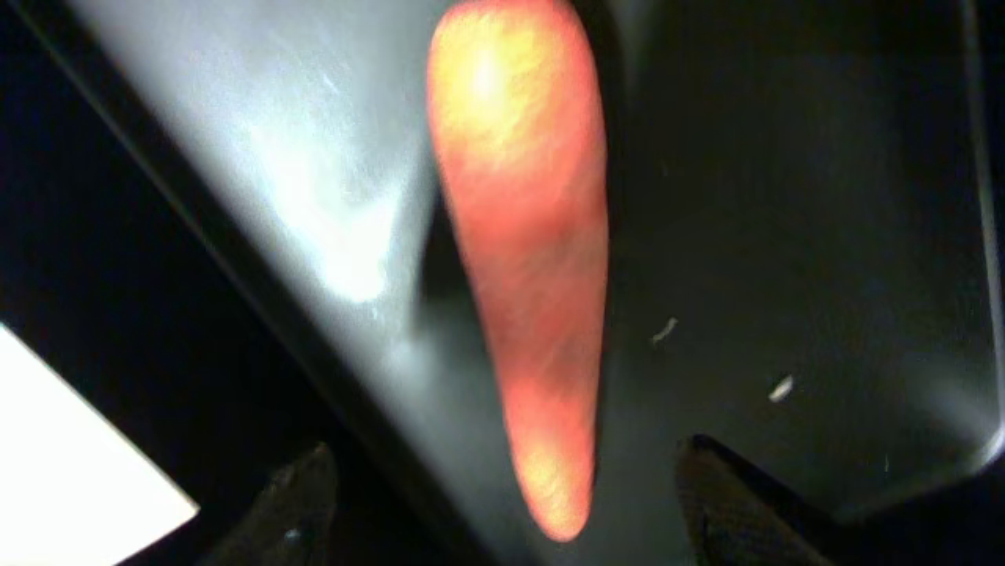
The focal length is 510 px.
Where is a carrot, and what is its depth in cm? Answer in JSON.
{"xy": [514, 93], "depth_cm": 9.1}
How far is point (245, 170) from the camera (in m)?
0.112
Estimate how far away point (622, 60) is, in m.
0.107
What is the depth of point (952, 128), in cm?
11.6
